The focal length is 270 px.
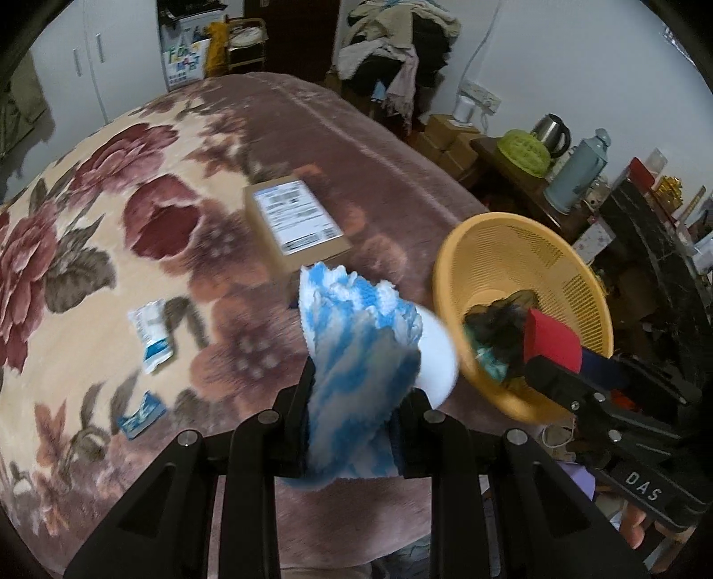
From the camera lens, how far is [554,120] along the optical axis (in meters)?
0.793

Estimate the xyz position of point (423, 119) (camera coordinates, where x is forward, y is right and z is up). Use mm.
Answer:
(1500, 444, 1170)

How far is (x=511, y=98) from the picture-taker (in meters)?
0.978

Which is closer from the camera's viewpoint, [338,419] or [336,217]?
[338,419]

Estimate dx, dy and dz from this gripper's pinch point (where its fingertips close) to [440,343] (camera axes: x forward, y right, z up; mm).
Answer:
(71, 64, 0)

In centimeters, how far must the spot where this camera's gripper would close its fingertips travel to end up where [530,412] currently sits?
19.6

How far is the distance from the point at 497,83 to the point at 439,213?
129.2 centimetres

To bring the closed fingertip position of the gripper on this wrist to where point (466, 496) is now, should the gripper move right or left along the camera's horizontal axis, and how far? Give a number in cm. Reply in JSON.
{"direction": "right", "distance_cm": 2.5}

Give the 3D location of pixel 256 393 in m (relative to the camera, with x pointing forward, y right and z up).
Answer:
(0.289, -0.115, -0.111)

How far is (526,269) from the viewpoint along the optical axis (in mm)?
369

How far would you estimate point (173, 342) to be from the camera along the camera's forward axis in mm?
303

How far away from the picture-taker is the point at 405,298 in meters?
0.379

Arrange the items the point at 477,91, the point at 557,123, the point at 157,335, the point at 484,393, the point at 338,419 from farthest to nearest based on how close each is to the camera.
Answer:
the point at 477,91
the point at 557,123
the point at 157,335
the point at 484,393
the point at 338,419

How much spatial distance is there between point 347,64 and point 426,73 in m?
0.426

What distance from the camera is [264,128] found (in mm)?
515

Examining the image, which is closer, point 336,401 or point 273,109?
point 336,401

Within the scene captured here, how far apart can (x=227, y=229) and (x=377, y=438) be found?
0.407 meters

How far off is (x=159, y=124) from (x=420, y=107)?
1586 millimetres

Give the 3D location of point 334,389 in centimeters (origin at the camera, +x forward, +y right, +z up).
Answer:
(8.4, -0.7, -2.9)

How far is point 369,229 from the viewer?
0.422 metres

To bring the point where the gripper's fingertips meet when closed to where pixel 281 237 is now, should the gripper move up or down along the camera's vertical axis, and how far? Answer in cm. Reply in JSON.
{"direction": "up", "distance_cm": 10.6}

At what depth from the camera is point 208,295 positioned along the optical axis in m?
0.338

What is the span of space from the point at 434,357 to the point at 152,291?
38.0cm

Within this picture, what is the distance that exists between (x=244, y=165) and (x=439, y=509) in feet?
1.859

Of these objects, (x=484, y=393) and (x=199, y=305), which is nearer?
(x=484, y=393)

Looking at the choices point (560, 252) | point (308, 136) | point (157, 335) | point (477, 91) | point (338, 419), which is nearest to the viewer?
point (338, 419)

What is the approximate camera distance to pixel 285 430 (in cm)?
7.5
